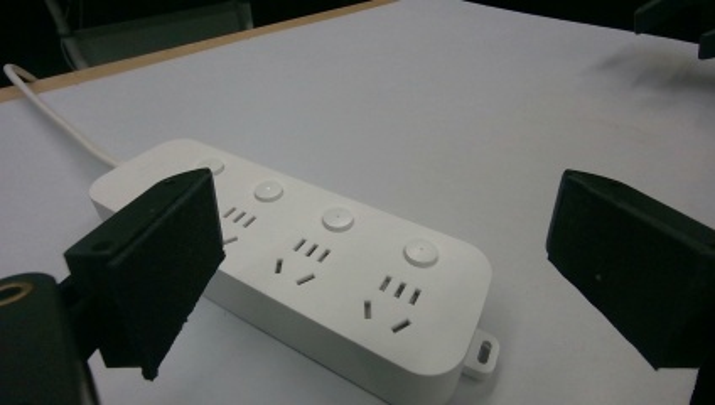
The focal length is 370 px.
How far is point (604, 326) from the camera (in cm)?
16.9
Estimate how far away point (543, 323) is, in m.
0.170
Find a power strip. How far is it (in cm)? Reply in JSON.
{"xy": [361, 286], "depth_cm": 14.7}
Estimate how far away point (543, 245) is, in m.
0.208
